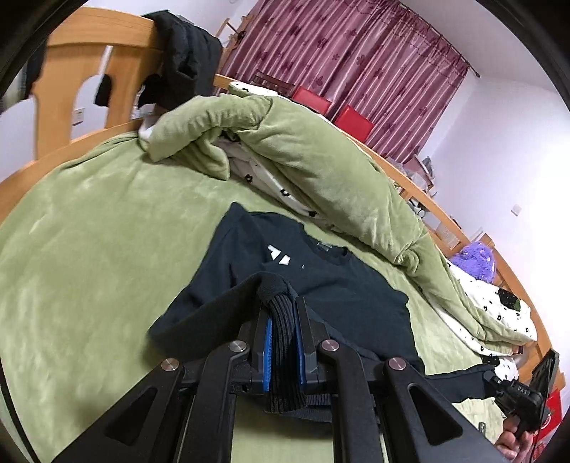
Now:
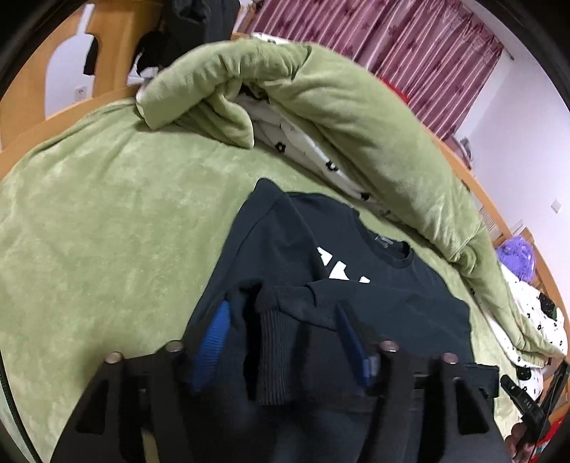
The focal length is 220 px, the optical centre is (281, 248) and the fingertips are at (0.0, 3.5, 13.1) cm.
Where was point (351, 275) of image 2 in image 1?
[294, 265]
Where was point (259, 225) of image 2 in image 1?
[231, 232]
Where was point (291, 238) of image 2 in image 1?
[252, 240]
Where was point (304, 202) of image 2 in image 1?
[261, 219]
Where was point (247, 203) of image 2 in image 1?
[224, 218]
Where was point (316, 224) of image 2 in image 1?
[270, 233]
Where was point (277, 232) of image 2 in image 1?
[242, 236]
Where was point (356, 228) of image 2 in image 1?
[300, 236]
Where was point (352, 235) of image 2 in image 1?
[297, 240]
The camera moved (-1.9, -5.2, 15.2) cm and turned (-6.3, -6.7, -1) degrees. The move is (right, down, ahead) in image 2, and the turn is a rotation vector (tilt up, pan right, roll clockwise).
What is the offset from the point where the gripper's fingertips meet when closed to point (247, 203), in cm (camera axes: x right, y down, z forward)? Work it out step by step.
Match in image 1: (224, 218)
Lens distortion: too large to triangulate
Depth by eye ≈ 26.8 cm
Right of the camera = (x - centre x) · depth / focal length = (247 - 281) · 26.8 / 220 = -4.1 cm
Down from the camera = (y - centre y) · depth / focal length = (203 - 248) · 26.8 / 220 = -5.5 cm
From the fingertips = (right, down, depth) - fingertips = (-4.1, -5.5, 26.8) - (0.0, 3.5, 13.1) = (-4.1, -9.0, 13.7) cm
Would closing now pinch that exact spot? no
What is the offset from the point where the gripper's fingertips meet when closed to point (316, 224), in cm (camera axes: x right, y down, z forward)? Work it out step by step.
Match in image 1: (270, 233)
Lens distortion: small
Without the rotation = (270, 233) rotated by (6.3, 6.7, 1) degrees = (296, 208)
Shift in x = 296 - 316 = -20 px
Pixels from centre = 296 - 281 = 15 px
Depth = (focal length · move right - pixels from centre · move ahead) / shift = (220 · (-1.9) - 15 · 15.2) / (-20) = (-418 - 228) / (-20) = -646 / (-20) = 32.3 cm
Right of the camera = (x - centre x) · depth / focal length = (316 - 281) · 32.3 / 220 = 5.1 cm
Down from the camera = (y - centre y) · depth / focal length = (224 - 248) · 32.3 / 220 = -3.5 cm
From the fingertips = (right, down, depth) - fingertips = (5.1, -3.5, 32.3) - (0.0, 3.5, 13.1) = (5.1, -7.0, 19.2) cm
Would closing now pinch that exact spot? no
